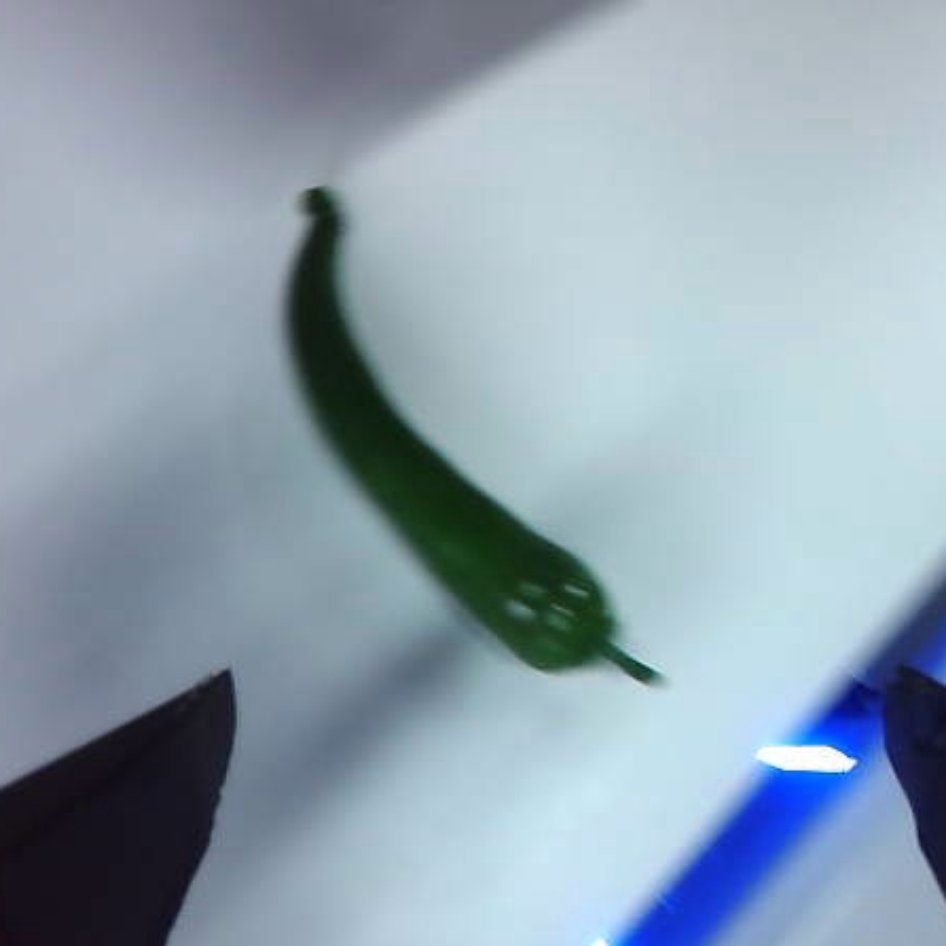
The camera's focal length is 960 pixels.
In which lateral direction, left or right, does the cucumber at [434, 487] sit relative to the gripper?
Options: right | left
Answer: left
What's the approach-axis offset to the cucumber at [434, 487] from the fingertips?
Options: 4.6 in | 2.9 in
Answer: 4.6 in
